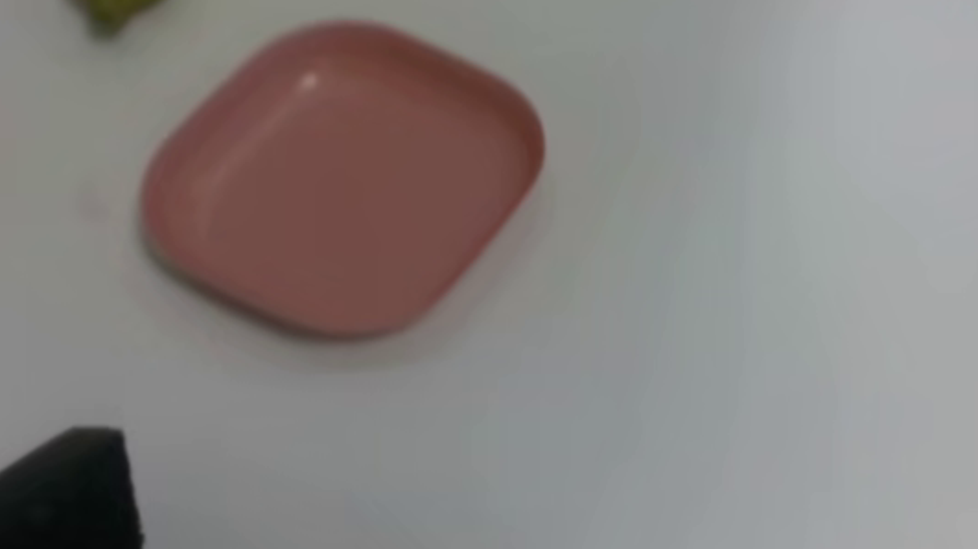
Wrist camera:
Q: whats the distance to the plate seen at <343, 201> from the gripper fingers
In mm, please.
A: 343 millimetres
